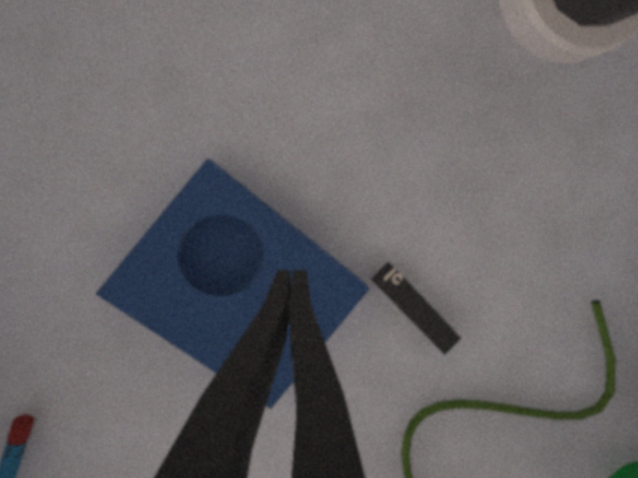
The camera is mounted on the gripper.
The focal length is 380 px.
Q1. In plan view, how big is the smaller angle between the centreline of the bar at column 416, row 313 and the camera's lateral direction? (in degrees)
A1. 46

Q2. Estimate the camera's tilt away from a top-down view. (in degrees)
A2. 13

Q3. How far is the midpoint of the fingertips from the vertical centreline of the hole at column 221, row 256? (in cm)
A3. 3

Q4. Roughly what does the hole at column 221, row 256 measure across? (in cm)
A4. 4

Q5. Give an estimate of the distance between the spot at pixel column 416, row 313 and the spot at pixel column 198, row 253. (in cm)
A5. 13

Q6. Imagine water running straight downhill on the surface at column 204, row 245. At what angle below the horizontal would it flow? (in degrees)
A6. 0

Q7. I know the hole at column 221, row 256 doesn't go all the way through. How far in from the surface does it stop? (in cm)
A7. 1

